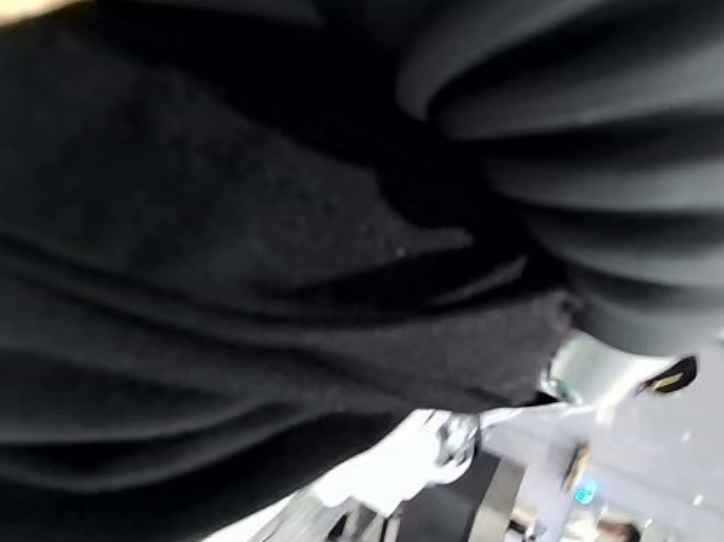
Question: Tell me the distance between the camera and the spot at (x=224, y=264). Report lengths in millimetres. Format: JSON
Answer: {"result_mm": 74}

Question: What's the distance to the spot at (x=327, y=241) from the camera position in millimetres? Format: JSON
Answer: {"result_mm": 78}

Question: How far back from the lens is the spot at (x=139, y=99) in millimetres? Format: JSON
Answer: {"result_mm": 72}

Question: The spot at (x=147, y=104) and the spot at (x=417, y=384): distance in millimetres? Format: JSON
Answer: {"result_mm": 69}

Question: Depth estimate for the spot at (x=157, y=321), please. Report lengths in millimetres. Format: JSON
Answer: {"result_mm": 72}

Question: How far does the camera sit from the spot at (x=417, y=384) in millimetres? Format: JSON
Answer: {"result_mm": 87}

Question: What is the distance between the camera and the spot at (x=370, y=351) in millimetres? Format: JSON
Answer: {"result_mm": 79}

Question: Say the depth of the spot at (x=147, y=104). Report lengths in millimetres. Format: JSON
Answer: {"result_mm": 73}

